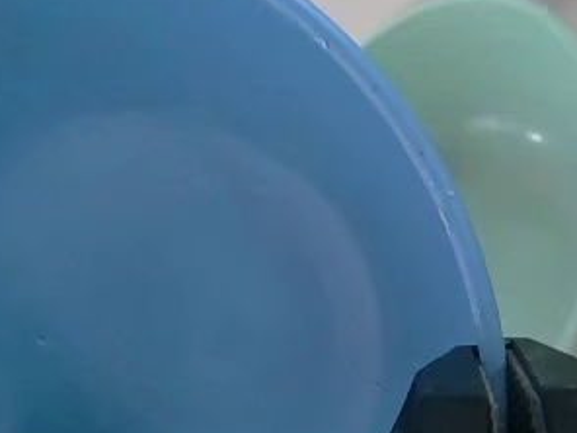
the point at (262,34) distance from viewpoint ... 9.5 centimetres
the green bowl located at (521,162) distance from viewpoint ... 25.2 centimetres
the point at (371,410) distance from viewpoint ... 12.7 centimetres
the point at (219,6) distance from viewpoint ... 9.6 centimetres
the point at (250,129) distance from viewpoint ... 12.1 centimetres
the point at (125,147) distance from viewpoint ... 13.4 centimetres
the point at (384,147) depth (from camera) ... 9.1 centimetres
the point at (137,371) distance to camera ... 15.0 centimetres
